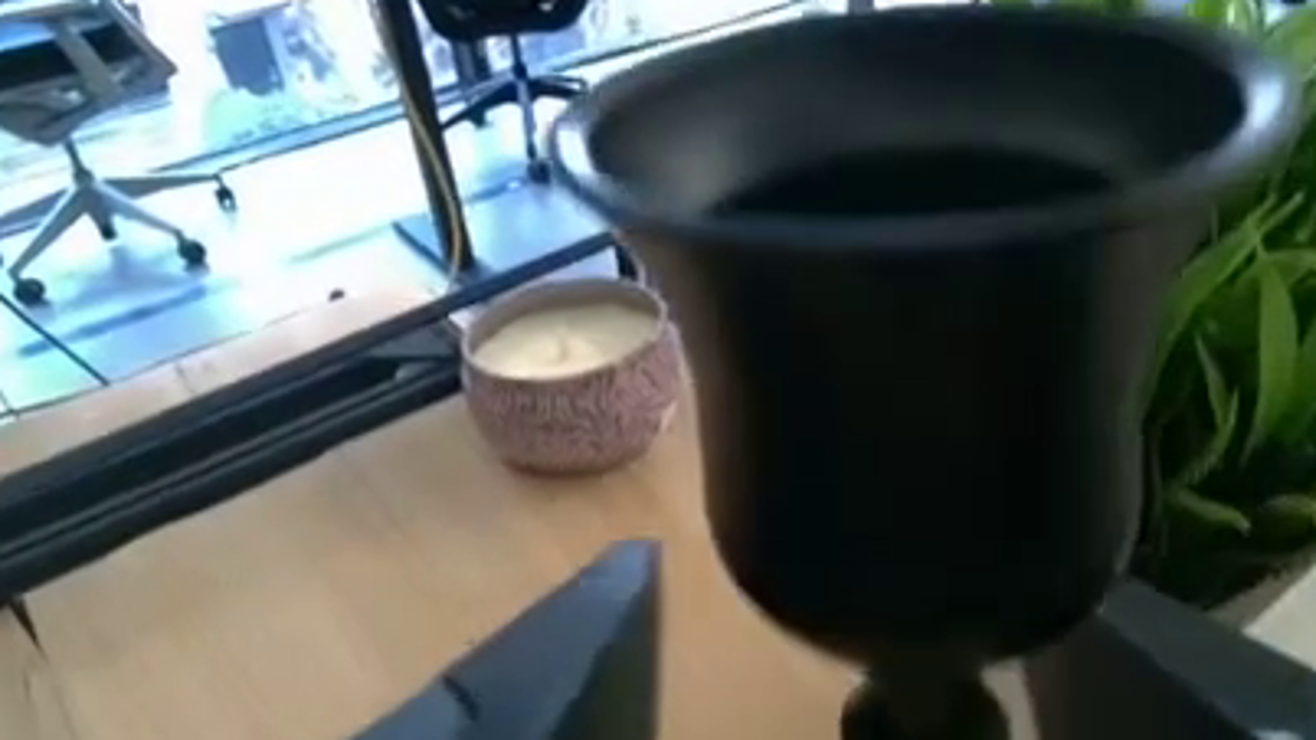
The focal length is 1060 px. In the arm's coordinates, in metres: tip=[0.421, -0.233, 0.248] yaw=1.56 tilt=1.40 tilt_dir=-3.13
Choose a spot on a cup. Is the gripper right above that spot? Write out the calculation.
Cup: at (918, 296)
Where the gripper would land: (859, 582)
Gap right in the picture ≈ 0.004 m
Gap up in the picture ≈ -0.029 m, after correcting for the viewing angle (in raw pixels, the point is above the landing spot)
Picture right, in the arm's axes = (cos(yaw), sin(yaw)) = (cos(1.56), sin(1.56)) = (0.011, 1.000)
Picture up, in the arm's axes = (-sin(yaw), cos(yaw)) = (-1.000, 0.011)
Move = gap right × picture right + gap up × picture up = 0.004 × (0.011, 1.000) + (-0.029) × (-1.000, 0.011) = (0.029, 0.004) m
New position = tip + move = (0.421, -0.233) + (0.029, 0.004) = (0.450, -0.229) m
Length of the move = √(0.029² + 0.004²) = 0.029 m
Lined up (within 0.02 m)? 0.029 ≥ 0.02, so no
